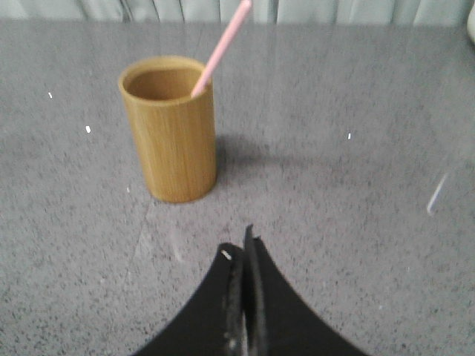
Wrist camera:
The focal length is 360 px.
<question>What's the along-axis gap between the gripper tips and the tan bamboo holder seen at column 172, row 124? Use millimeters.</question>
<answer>About 208 mm along the axis.</answer>
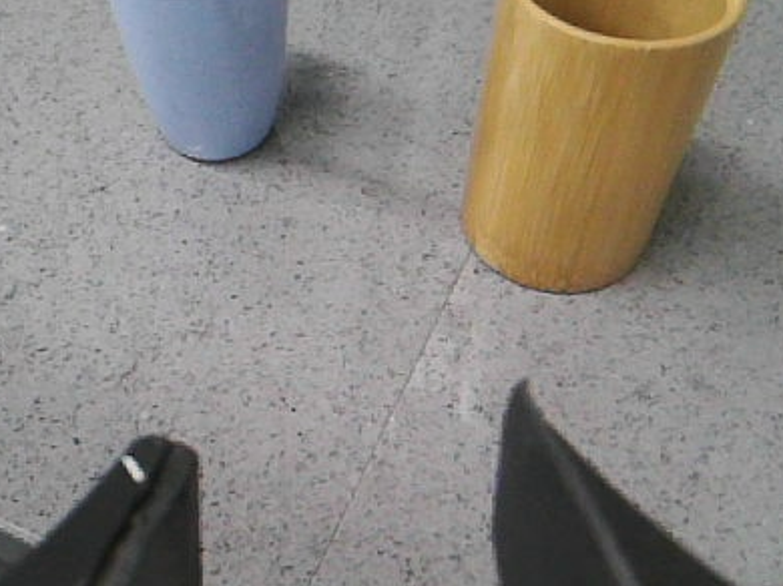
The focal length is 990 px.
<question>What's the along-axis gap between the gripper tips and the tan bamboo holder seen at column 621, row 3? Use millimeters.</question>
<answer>About 294 mm along the axis.</answer>
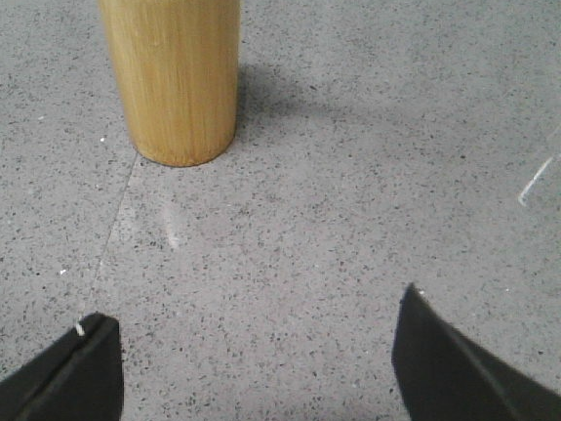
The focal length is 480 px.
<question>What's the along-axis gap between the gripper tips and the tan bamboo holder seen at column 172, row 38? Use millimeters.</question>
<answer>About 173 mm along the axis.</answer>
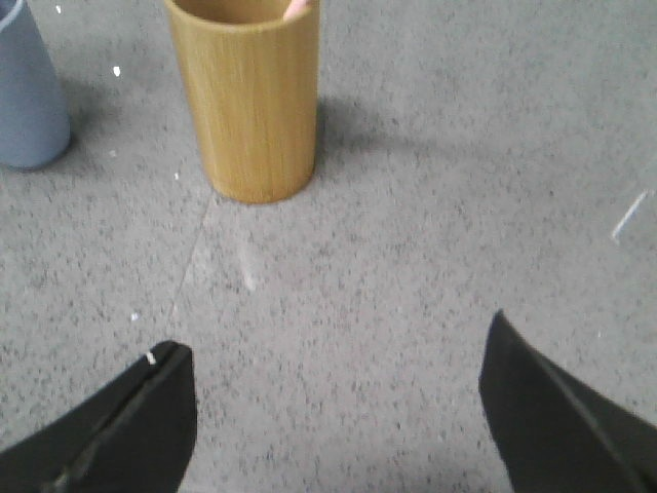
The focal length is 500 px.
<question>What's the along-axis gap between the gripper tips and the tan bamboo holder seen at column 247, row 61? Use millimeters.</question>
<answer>About 170 mm along the axis.</answer>
